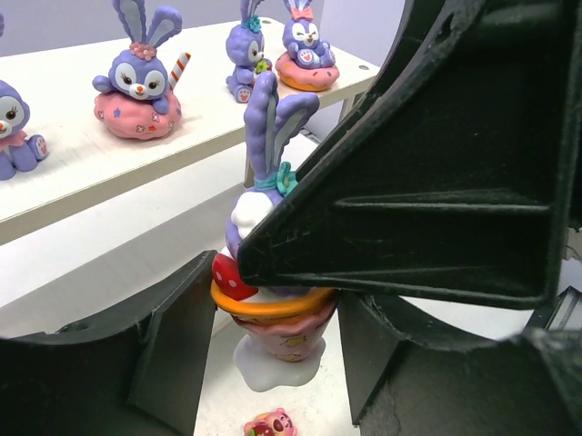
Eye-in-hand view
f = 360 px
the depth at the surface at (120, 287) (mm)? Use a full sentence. In camera coordinates, the surface at (120, 287) has a depth of 477 mm.
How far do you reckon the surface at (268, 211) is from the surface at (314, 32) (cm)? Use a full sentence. The distance of the surface at (268, 211) from the surface at (314, 32) is about 28.4 cm.
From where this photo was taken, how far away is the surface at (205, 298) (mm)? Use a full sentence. Relative to the camera, the surface at (205, 298) sits at a depth of 126 mm.
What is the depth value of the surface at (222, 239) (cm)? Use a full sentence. Along the camera's viewing axis, the surface at (222, 239) is 56.3 cm out.
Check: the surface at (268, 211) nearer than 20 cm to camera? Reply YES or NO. YES
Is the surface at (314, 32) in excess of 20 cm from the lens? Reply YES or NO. YES
